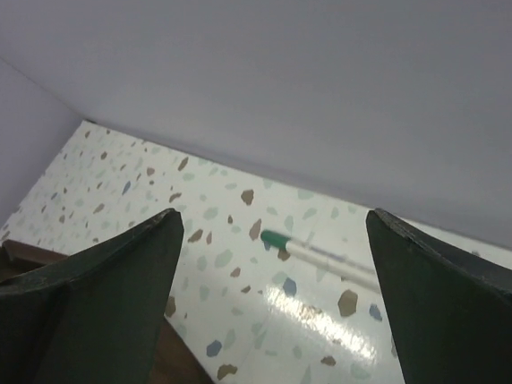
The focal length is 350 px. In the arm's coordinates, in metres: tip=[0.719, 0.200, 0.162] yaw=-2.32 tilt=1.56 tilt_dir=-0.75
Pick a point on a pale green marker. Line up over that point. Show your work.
Pale green marker: at (337, 265)
Where the gripper would land: (369, 307)
Error right in the image ≈ -0.019 m
Error up in the image ≈ 0.035 m
Image right, in the arm's axes = (cos(yaw), sin(yaw)) = (cos(-2.32), sin(-2.32)) = (-0.681, -0.732)
Image up, in the arm's axes = (-sin(yaw), cos(yaw)) = (0.732, -0.681)
Move = error right · image right + error up · image up = -0.019 · (-0.681, -0.732) + 0.035 · (0.732, -0.681) = (0.039, -0.010) m
New position = tip + move = (0.719, 0.200) + (0.039, -0.010) = (0.758, 0.190) m
Length of the move = √(0.039² + (-0.010)²) = 0.040 m
Already lined up (within 0.02 m)? 0.040 ≥ 0.02, so no
